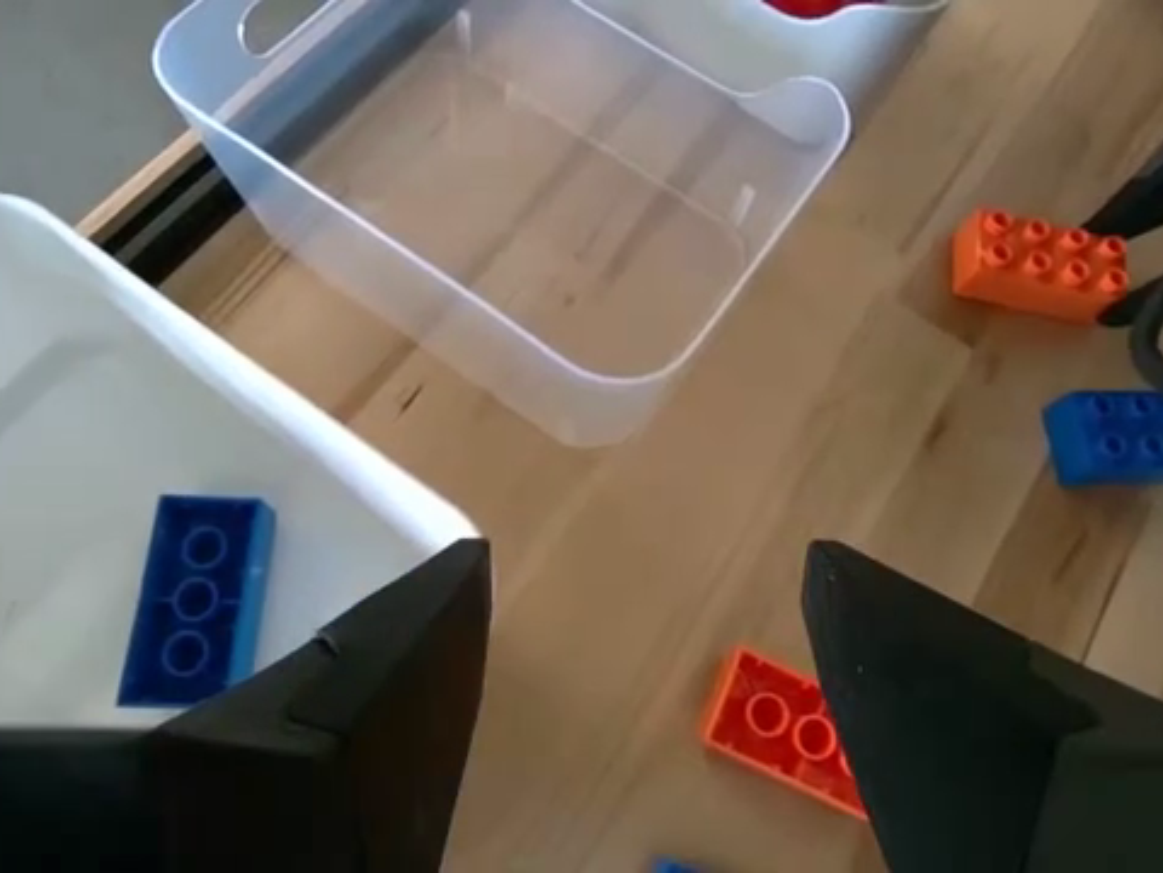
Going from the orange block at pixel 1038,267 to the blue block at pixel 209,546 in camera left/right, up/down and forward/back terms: 29.7 cm to the left, 10.2 cm down and 6.4 cm back.
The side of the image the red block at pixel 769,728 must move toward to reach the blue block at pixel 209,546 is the left.
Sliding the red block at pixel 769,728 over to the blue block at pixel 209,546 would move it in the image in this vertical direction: up.
